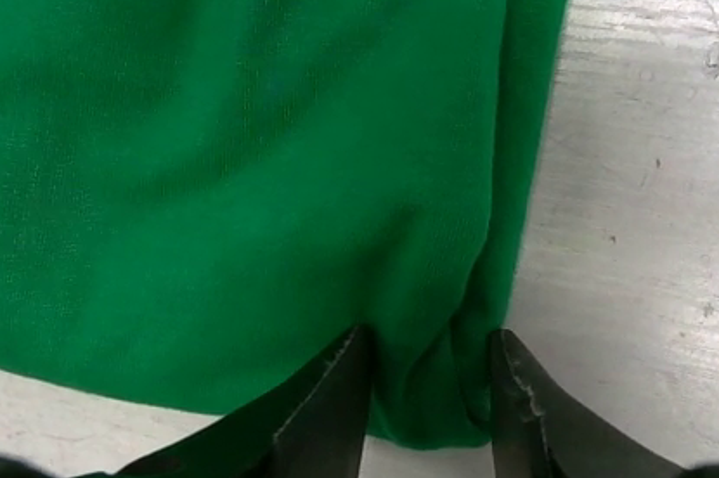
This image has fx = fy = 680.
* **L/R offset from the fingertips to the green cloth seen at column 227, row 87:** 4.2 cm to the left.
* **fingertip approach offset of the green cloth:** 3.6 cm.
